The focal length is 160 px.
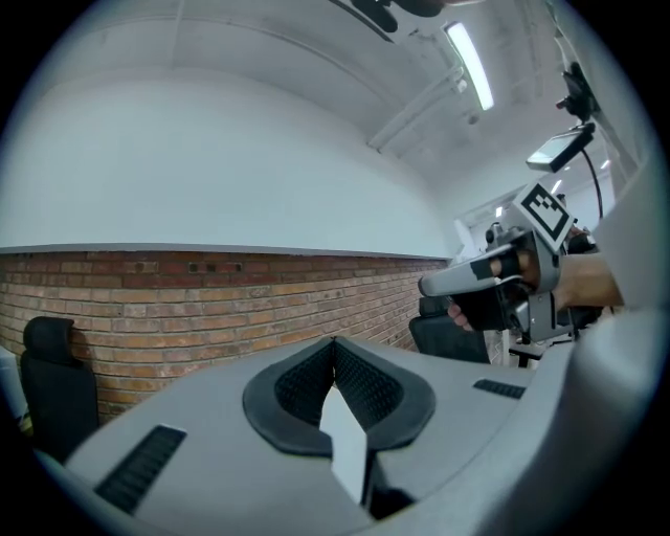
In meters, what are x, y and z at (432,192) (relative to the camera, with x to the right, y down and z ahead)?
(2.039, -1.511, 2.778)

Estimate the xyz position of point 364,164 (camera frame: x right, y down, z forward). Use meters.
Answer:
(0.291, -0.950, 1.332)

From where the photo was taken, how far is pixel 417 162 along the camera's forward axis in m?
2.349

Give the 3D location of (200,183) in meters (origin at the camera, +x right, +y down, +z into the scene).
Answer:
(-0.539, -0.329, 0.481)

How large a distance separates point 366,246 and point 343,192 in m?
0.401

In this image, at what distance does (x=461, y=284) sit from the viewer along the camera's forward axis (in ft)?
0.420

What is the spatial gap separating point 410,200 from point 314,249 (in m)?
1.664

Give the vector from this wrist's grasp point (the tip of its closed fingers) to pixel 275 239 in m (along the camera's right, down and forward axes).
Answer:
(-0.252, -0.162, 0.523)

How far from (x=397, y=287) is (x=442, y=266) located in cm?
156.8

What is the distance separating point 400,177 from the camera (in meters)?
1.838

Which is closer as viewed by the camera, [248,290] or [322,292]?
[248,290]

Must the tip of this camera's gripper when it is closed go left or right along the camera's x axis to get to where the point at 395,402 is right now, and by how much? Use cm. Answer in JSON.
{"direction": "right", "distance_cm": 1.9}

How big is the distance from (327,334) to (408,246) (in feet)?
3.494

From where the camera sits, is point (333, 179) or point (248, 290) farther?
point (333, 179)

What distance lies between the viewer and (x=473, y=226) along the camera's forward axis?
339.5cm

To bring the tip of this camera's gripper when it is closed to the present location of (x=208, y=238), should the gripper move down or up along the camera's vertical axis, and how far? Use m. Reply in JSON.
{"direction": "up", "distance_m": 0.150}

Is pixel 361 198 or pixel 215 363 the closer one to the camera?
pixel 215 363

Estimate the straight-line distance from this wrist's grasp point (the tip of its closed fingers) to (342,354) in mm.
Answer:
16

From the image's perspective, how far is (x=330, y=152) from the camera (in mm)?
1060

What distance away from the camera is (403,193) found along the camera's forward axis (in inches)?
67.36

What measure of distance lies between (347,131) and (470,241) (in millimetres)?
3811

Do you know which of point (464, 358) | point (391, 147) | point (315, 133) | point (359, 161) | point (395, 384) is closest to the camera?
point (395, 384)

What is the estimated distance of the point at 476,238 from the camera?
133.48 inches

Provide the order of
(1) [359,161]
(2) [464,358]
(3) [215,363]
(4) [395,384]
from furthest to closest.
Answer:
(1) [359,161], (2) [464,358], (3) [215,363], (4) [395,384]

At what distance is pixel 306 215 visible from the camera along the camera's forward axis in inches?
30.04

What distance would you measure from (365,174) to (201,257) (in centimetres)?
136.2

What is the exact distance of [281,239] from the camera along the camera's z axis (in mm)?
649
